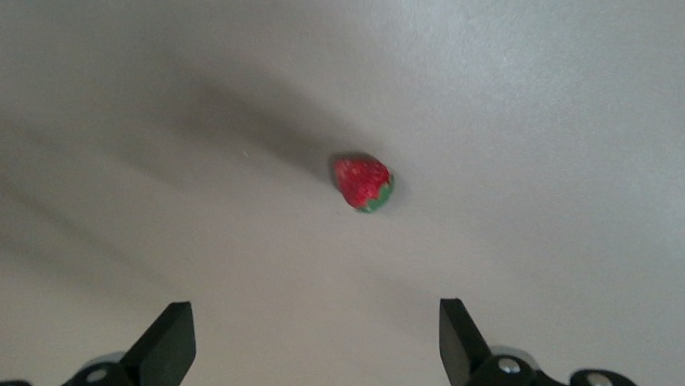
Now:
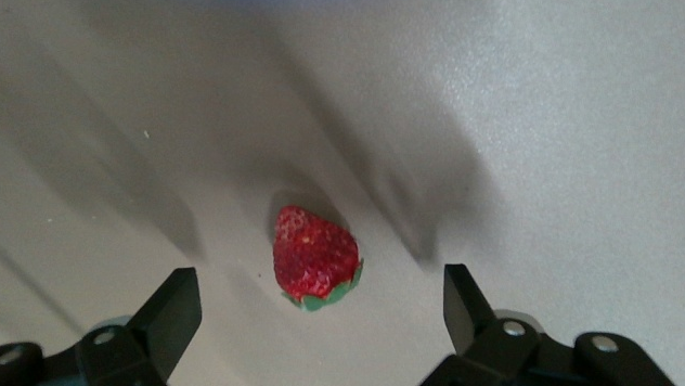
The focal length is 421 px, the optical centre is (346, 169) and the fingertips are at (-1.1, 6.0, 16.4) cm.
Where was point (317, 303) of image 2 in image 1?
[374, 203]
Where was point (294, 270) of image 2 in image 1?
[354, 190]
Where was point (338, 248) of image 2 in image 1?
[375, 170]
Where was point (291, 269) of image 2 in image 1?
[351, 190]
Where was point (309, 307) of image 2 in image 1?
[371, 203]
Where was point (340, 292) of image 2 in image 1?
[385, 191]
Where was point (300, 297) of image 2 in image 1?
[364, 199]
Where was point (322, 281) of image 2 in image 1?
[371, 188]
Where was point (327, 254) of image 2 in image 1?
[370, 174]
